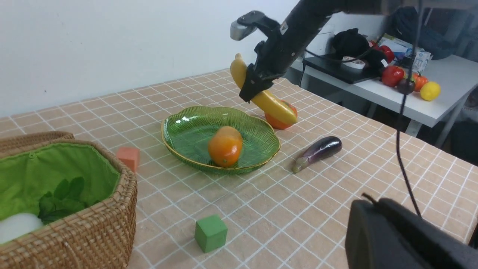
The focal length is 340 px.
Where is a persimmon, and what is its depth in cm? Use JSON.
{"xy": [224, 146], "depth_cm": 65.1}
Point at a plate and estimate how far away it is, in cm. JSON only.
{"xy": [189, 127], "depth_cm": 78.0}
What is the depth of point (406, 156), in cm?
88.6
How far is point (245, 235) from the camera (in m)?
0.55
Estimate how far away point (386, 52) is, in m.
1.61
